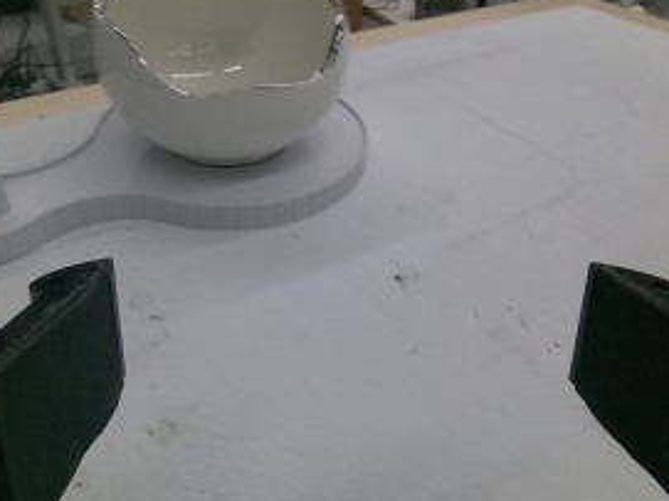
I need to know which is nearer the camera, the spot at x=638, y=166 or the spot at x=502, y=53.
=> the spot at x=638, y=166
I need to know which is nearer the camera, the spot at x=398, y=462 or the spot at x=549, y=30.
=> the spot at x=398, y=462
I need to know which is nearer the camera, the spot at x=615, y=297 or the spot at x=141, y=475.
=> the spot at x=615, y=297
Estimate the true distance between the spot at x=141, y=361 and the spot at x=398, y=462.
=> about 10.7 cm
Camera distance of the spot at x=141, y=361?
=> about 21.1 cm
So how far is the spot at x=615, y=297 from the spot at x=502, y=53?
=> about 46.5 cm
